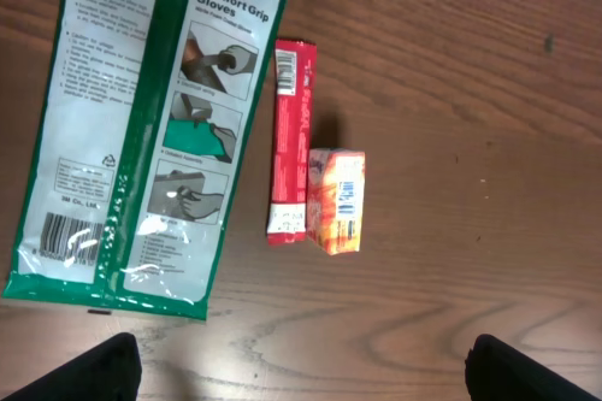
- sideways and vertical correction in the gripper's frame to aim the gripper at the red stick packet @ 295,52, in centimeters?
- left: 0.4 cm and up: 5.5 cm
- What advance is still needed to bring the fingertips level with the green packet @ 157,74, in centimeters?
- 20.4 cm
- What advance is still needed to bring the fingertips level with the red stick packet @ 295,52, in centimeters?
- 24.7 cm
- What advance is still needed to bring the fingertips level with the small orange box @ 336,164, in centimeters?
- 19.0 cm
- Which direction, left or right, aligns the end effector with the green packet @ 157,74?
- left
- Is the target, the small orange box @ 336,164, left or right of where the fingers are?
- right
